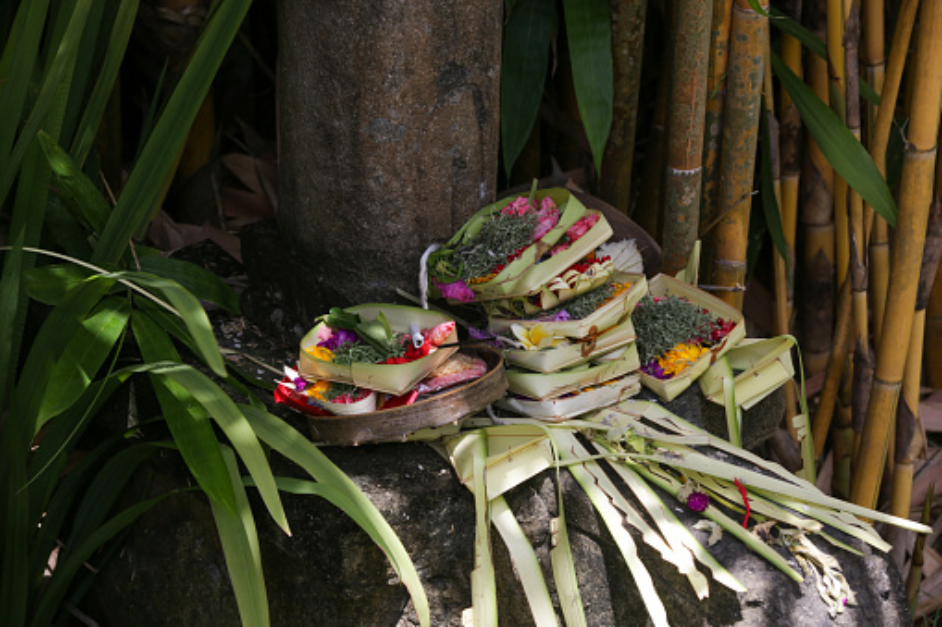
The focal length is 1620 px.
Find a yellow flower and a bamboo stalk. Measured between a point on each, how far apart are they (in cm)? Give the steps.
Yellow flower: at (537, 337), depth ≈ 132.5 cm
Bamboo stalk: at (833, 370), depth ≈ 168.8 cm
Offset across the image ≈ 32.6 cm
Depth offset = 168.8 − 132.5 = 36.3 cm
Straight-line distance = √(offset across the image² + depth offset²) = √(32.6² + 36.3²) = 48.8 cm
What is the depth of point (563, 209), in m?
1.370
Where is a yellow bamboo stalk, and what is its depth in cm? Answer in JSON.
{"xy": [817, 230], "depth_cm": 173.0}
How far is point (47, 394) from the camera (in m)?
1.184
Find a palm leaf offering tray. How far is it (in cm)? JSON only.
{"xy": [515, 246], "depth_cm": 133.3}
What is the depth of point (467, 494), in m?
1.264
